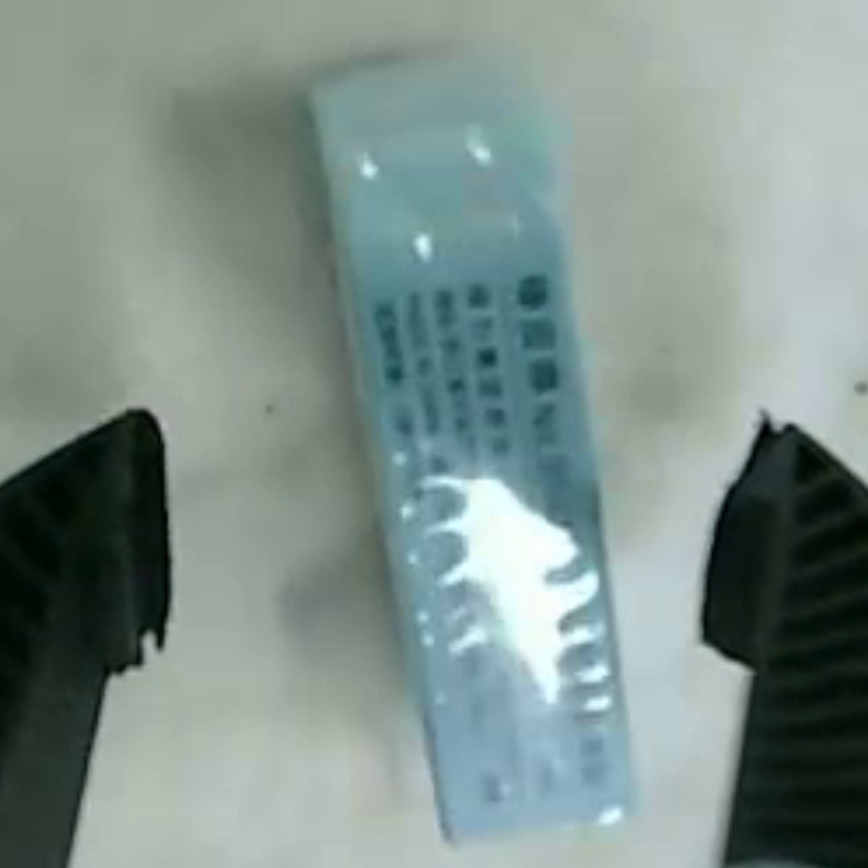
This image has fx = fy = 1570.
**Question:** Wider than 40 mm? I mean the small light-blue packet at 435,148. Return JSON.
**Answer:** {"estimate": false}

